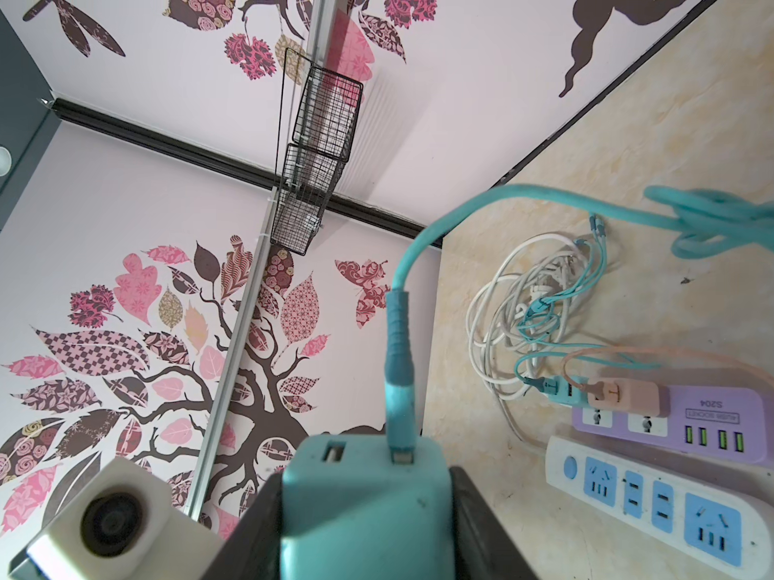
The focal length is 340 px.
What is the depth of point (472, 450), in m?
0.581
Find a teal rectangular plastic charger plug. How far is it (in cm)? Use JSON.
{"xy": [362, 520], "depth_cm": 7.3}
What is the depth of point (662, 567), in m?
0.297
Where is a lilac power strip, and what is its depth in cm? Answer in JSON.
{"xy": [718, 420], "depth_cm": 26.1}
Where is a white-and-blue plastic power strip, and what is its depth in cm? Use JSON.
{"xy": [670, 510], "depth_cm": 27.7}
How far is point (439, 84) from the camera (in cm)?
58.3
